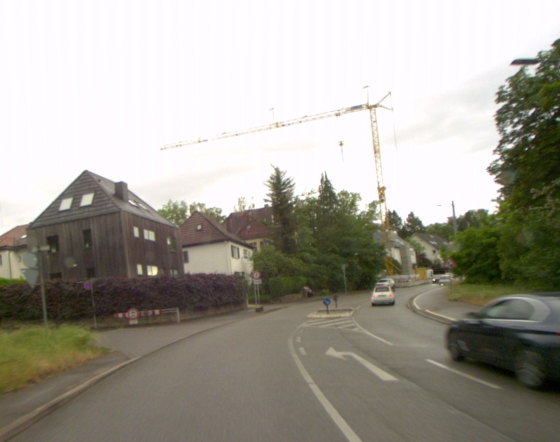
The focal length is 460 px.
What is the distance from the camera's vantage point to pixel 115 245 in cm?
3118

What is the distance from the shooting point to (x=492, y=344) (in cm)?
860

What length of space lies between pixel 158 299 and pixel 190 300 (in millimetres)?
2285

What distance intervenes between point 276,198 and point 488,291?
34645mm

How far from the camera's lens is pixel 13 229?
5779cm

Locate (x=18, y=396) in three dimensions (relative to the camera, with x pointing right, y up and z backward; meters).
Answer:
(-4.62, -3.03, -7.03)

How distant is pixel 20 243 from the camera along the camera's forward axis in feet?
173

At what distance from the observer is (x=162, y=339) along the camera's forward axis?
16.3m

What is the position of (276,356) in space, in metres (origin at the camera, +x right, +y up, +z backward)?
(-0.11, -3.50, -11.56)

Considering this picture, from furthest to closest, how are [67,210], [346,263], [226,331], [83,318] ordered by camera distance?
[346,263] → [67,210] → [83,318] → [226,331]

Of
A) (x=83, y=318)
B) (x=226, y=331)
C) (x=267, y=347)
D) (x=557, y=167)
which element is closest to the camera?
(x=267, y=347)

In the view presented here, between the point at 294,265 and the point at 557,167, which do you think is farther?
the point at 294,265

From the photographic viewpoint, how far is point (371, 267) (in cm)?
7133

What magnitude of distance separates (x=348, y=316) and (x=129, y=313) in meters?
12.0

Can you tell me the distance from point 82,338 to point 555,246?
23.2 metres

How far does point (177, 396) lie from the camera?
23.3 ft

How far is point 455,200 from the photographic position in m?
51.4

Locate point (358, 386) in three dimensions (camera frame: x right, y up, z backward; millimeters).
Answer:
(1341, -2904, -7968)

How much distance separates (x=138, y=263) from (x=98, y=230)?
370cm

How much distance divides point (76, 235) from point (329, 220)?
141 feet

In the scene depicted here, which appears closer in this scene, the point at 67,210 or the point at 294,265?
the point at 67,210

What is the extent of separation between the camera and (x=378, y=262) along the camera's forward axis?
71372 mm
